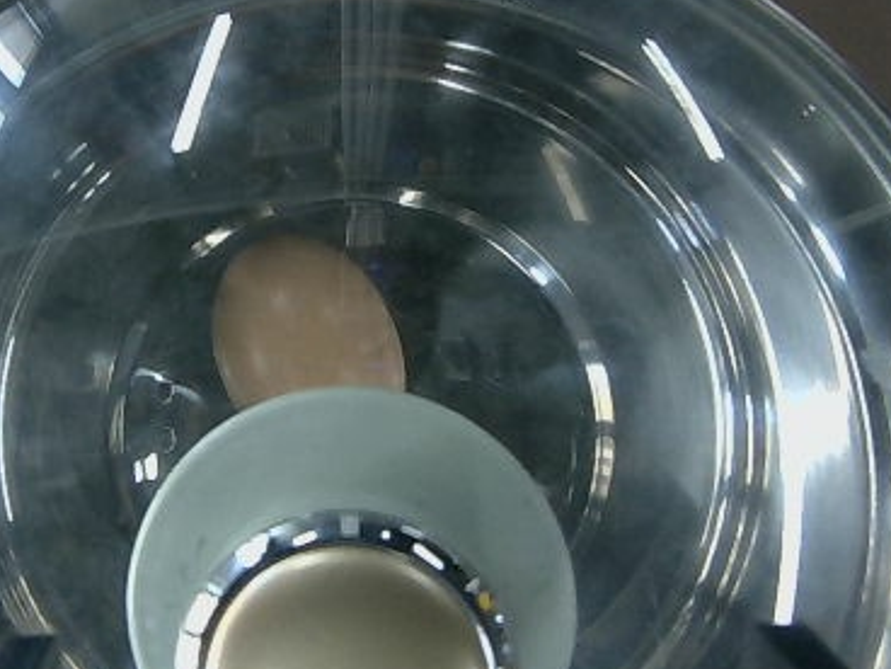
up or down in the picture so the gripper points at the tan egg at (301,323)
up
Tool frame: the pot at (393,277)'s up/down offset from the tool axis? No need to be exact. Don't use digits.
up by four centimetres
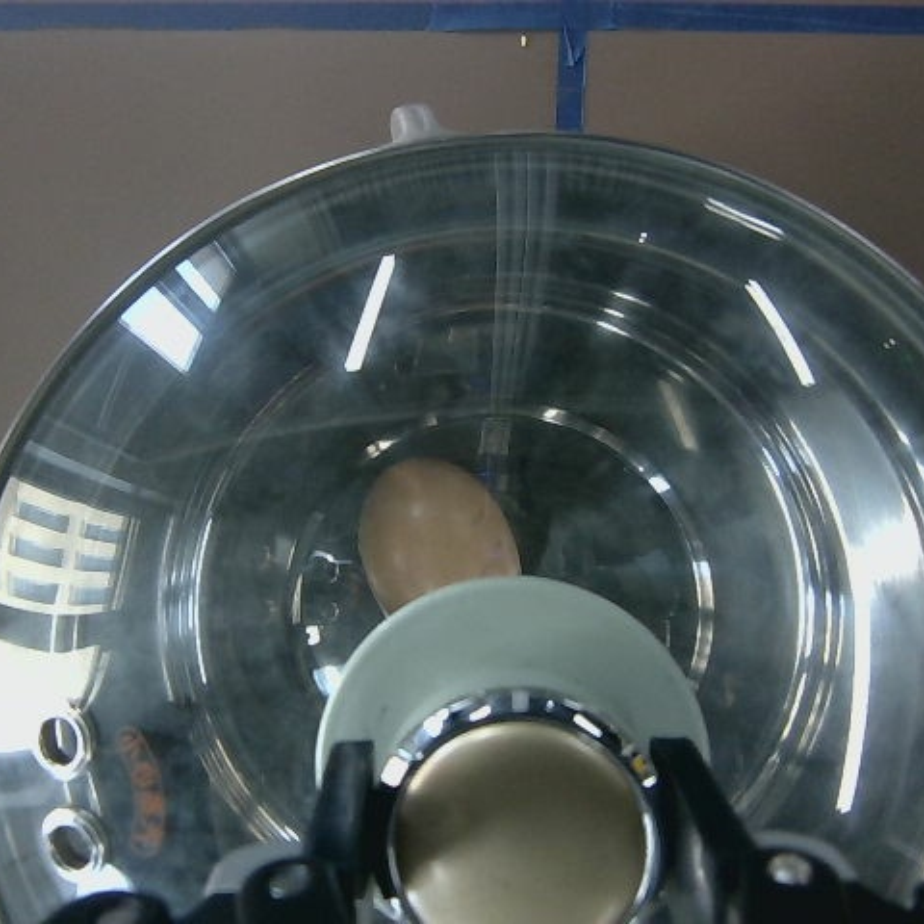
up or down in the picture so the gripper points at the pot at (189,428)
up
Tool frame: the tan egg at (432,528)'s up/down offset from the tool axis? No need to be exact. Don't use digits.
up by three centimetres
